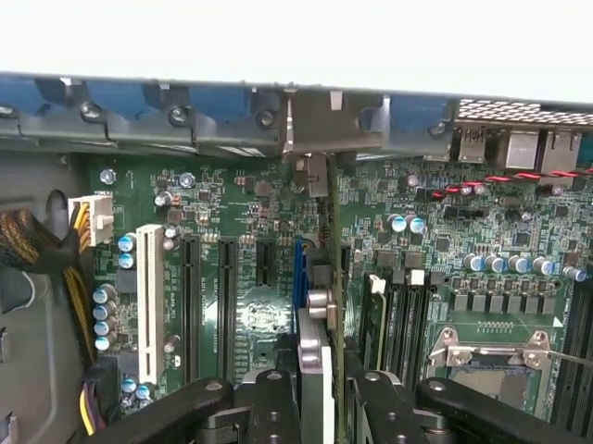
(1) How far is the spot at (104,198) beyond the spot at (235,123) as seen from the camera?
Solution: 9.9 centimeters
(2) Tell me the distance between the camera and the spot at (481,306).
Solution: 20.5 centimeters
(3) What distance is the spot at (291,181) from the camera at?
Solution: 19.8 centimeters
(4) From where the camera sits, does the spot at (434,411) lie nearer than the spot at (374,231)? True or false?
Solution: true
